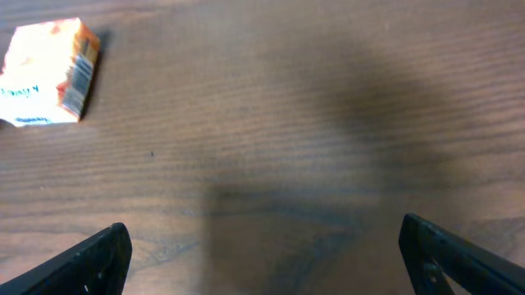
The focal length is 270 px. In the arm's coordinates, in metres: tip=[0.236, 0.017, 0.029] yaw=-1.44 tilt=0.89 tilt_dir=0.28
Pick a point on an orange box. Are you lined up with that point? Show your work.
Orange box: pixel (46, 76)
Going straight down, the gripper lands at: (274, 252)
Error right in the picture: about -0.140 m
Error up in the picture: about 0.101 m
Picture right, in the arm's axes = (cos(yaw), sin(yaw)) = (cos(-1.44), sin(-1.44)) = (0.130, -0.991)
Picture up, in the arm's axes = (-sin(yaw), cos(yaw)) = (0.991, 0.130)
Move = error right * picture right + error up * picture up = -0.140 * (0.130, -0.991) + 0.101 * (0.991, 0.130) = (0.082, 0.152) m
New position = tip + move = (0.236, 0.017) + (0.082, 0.152) = (0.318, 0.169) m
Length of the move = sqrt(0.082^2 + 0.152^2) = 0.173 m
Lined up (within 0.02 m)? 0.173 >= 0.02, so no
